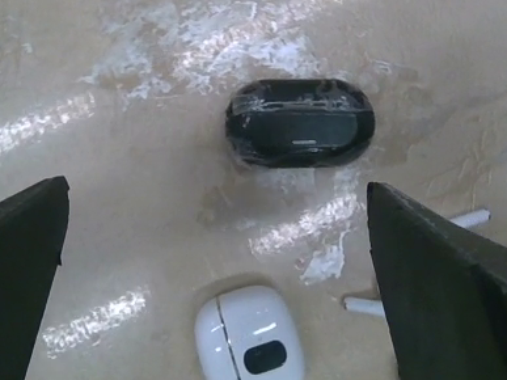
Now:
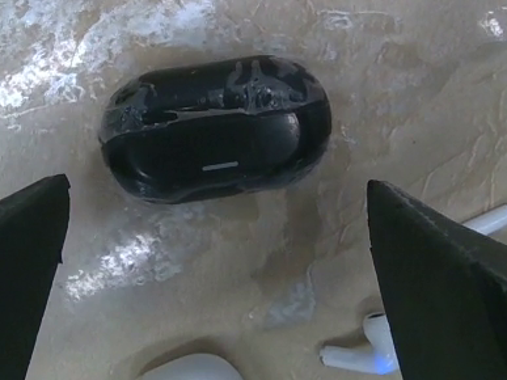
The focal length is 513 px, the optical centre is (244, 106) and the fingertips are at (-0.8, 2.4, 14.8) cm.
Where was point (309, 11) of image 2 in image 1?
[365, 59]
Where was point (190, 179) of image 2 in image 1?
[283, 148]
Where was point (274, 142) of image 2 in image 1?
[340, 131]
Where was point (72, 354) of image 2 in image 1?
[170, 273]
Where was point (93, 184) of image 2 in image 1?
[207, 152]
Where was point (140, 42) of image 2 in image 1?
[254, 62]
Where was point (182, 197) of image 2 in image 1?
[276, 161]
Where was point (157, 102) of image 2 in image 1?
[271, 96]
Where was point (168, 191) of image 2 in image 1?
[267, 155]
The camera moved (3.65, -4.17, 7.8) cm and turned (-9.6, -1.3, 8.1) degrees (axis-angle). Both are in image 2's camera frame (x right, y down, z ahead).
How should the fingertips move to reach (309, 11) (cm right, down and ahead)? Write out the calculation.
Match in image 1: (365, 59)
Lens distortion: small
Without the rotation = (365, 59) rotated by (9.6, 1.3, -8.1) degrees = (367, -48)
Disparity in y = -48 - 11 = -59 px
Pixels from centre = -48 - 106 = -154 px
Depth = (focal length · move down - pixels from centre · move ahead) / disparity = (513 · (-4.17) - (-154) · 7.8) / (-59) = (-2139.21 - (-1201.2)) / (-59) = -938.01 / (-59) = 15.9 cm
Right of the camera = (x - centre x) · depth / focal length = (309 - 244) · 15.9 / 513 = 2.0 cm
Down from the camera = (y - centre y) · depth / focal length = (11 - 106) · 15.9 / 513 = -2.9 cm
From the fingertips = (right, down, depth) - fingertips = (2.0, -2.9, 15.9) - (-0.8, 2.4, 14.8) = (2.8, -5.3, 1.1) cm
Is that point where the fingertips would close? no
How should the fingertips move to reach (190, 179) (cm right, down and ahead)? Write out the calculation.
Match in image 1: (283, 148)
Lens distortion: small
Without the rotation = (283, 148) rotated by (9.6, 1.3, -8.1) degrees = (294, 55)
Disparity in y = 55 - 179 = -124 px
Pixels from centre = 55 - 106 = -51 px
Depth = (focal length · move down - pixels from centre · move ahead) / disparity = (513 · (-4.17) - (-51) · 7.8) / (-124) = (-2139.21 - (-397.8)) / (-124) = -1741.41 / (-124) = 14.0 cm
Right of the camera = (x - centre x) · depth / focal length = (190 - 244) · 14.0 / 513 = -1.5 cm
Down from the camera = (y - centre y) · depth / focal length = (179 - 106) · 14.0 / 513 = 2.0 cm
From the fingertips = (right, down, depth) - fingertips = (-1.5, 2.0, 14.0) - (-0.8, 2.4, 14.8) = (-0.7, -0.4, -0.8) cm
Is that point where the fingertips would close? yes
